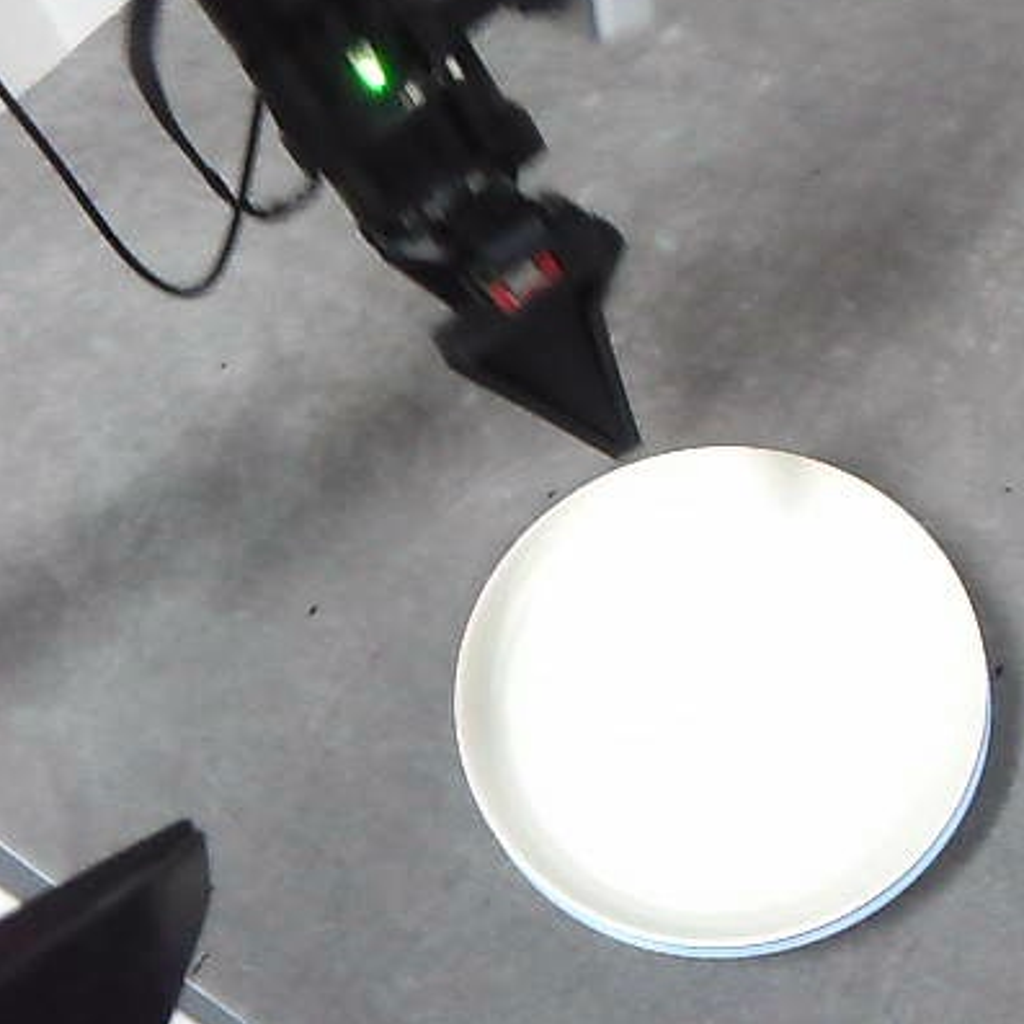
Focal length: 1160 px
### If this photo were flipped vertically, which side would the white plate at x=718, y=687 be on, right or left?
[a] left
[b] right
[b]

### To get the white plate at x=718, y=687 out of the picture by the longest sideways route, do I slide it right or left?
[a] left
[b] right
[a]

